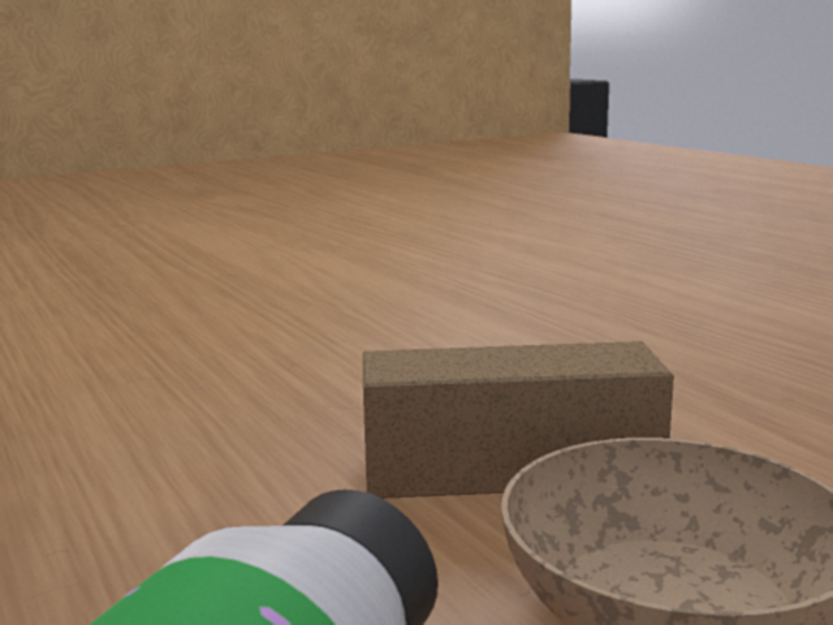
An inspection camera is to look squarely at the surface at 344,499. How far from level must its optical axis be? about 86 deg
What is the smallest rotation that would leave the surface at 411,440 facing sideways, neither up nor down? about 0 deg
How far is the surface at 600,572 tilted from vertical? about 90 deg
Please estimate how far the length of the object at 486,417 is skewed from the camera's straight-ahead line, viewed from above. about 87 deg
